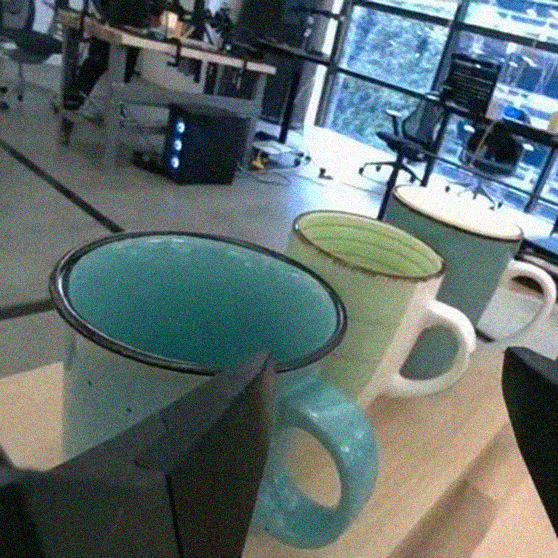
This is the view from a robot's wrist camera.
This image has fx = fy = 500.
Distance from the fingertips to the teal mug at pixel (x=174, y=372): 7.5 centimetres.
